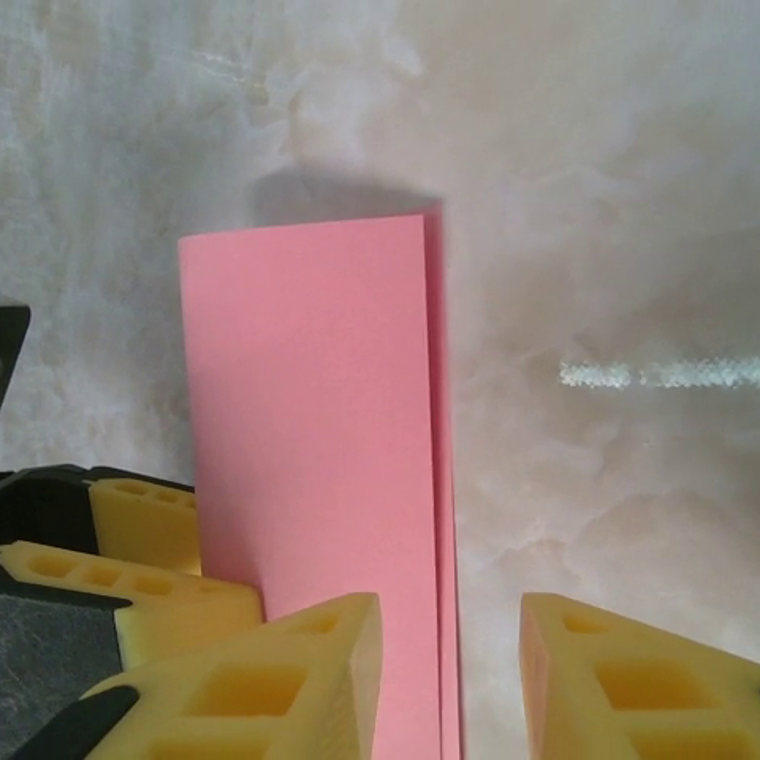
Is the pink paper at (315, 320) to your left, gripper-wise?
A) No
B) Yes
B) Yes
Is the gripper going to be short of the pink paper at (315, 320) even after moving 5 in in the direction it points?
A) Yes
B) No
B) No
